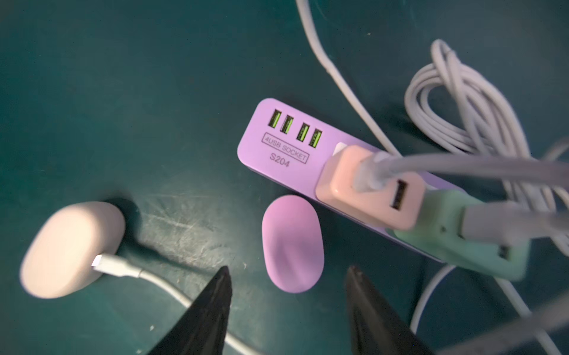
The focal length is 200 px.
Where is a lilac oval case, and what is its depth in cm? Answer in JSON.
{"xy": [292, 239], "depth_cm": 13.3}
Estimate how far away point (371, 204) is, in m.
0.106
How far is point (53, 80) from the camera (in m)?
0.173
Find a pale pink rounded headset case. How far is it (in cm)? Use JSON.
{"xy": [68, 246], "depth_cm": 12.9}
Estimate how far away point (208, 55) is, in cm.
17.9
